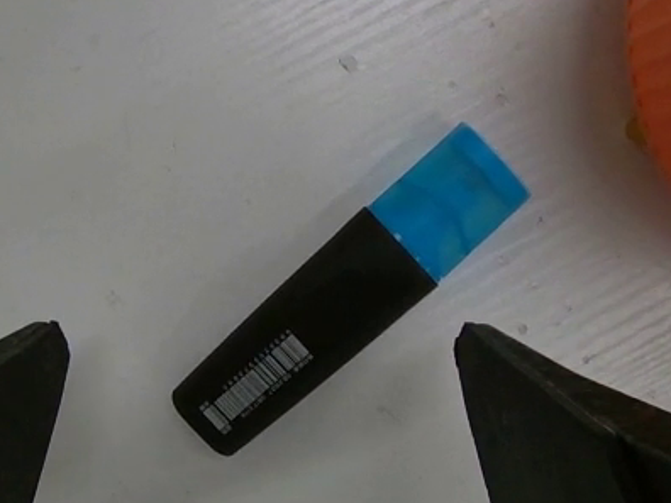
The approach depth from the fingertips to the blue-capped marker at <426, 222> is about 2.8 centimeters.
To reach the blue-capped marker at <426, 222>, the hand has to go right.
